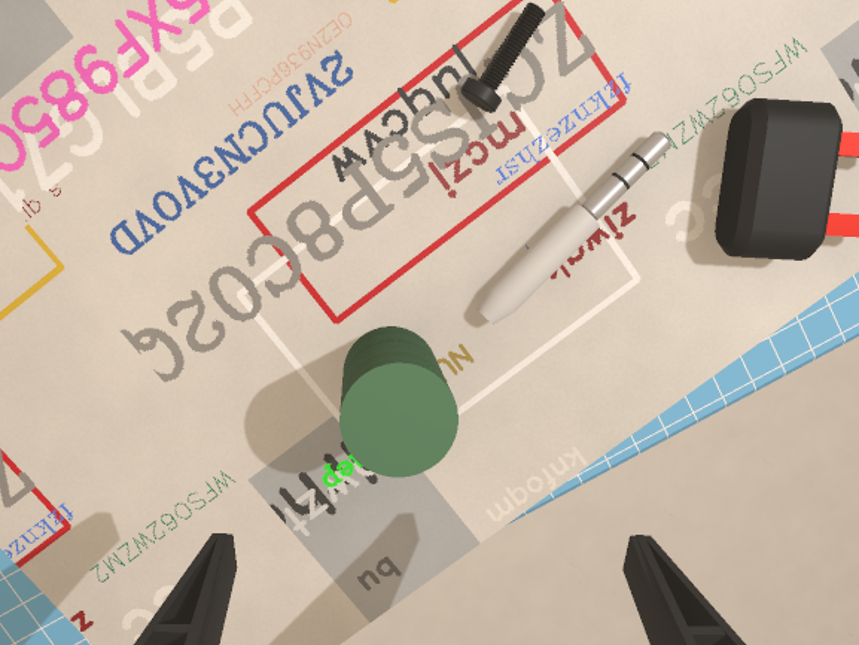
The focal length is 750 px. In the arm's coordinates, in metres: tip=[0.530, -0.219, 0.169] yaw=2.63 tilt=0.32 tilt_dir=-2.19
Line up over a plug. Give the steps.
Plug: pixel (567, 234)
Going straight down, the gripper lands at: (407, 436)
Error right in the image ≈ 0.043 m
Error up in the image ≈ 0.062 m
Image right, in the arm's axes = (cos(yaw), sin(yaw)) = (cos(2.63), sin(2.63)) = (-0.872, 0.490)
Image up, in the arm's axes = (-sin(yaw), cos(yaw)) = (-0.490, -0.872)
Move = error right × image right + error up × image up = 0.043 × (-0.872, 0.490) + 0.062 × (-0.490, -0.872) = (-0.068, -0.033) m
Target = tip + move = (0.530, -0.219) + (-0.068, -0.033) = (0.462, -0.252) m
Length of the move = √((-0.068)² + (-0.033)²) = 0.076 m
Lined up before moving (within 0.02 m)? 0.076 ≥ 0.02, so no
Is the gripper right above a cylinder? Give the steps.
Cylinder: pixel (396, 404)
Going straight down, the gripper lands at: (407, 436)
Error right in the image ≈ -0.007 m
Error up in the image ≈ 0.025 m
Image right, in the arm's axes = (cos(yaw), sin(yaw)) = (cos(2.63), sin(2.63)) = (-0.872, 0.490)
Image up, in the arm's axes = (-sin(yaw), cos(yaw)) = (-0.490, -0.872)
Move = error right × image right + error up × image up = -0.007 × (-0.872, 0.490) + 0.025 × (-0.490, -0.872) = (-0.006, -0.025) m
Target = tip + move = (0.530, -0.219) + (-0.006, -0.025) = (0.524, -0.244) m
Length of the move = √((-0.006)² + (-0.025)²) = 0.026 m
Lined up (within 0.02 m)? 0.026 ≥ 0.02, so no
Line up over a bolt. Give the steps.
Bolt: pixel (502, 61)
Going straight down, the gripper lands at: (407, 436)
Error right in the image ≈ 0.023 m
Error up in the image ≈ 0.108 m
Image right, in the arm's axes = (cos(yaw), sin(yaw)) = (cos(2.63), sin(2.63)) = (-0.872, 0.490)
Image up, in the arm's axes = (-sin(yaw), cos(yaw)) = (-0.490, -0.872)
Move = error right × image right + error up × image up = 0.023 × (-0.872, 0.490) + 0.108 × (-0.490, -0.872) = (-0.073, -0.083) m
Target = tip + move = (0.530, -0.219) + (-0.073, -0.083) = (0.457, -0.302) m
Length of the move = √((-0.073)² + (-0.083)²) = 0.111 m
Lined up before moving (within 0.02 m)? 0.111 ≥ 0.02, so no
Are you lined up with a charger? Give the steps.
Charger: pixel (782, 179)
Going straight down, the gripper lands at: (407, 436)
Error right in the image ≈ 0.097 m
Error up in the image ≈ 0.078 m
Image right, in the arm's axes = (cos(yaw), sin(yaw)) = (cos(2.63), sin(2.63)) = (-0.872, 0.490)
Image up, in the arm's axes = (-sin(yaw), cos(yaw)) = (-0.490, -0.872)
Move = error right × image right + error up × image up = 0.097 × (-0.872, 0.490) + 0.078 × (-0.490, -0.872) = (-0.123, -0.020) m
Target = tip + move = (0.530, -0.219) + (-0.123, -0.020) = (0.407, -0.239) m
Length of the move = √((-0.123)² + (-0.020)²) = 0.125 m
Lined up (within 0.02 m)? 0.125 ≥ 0.02, so no
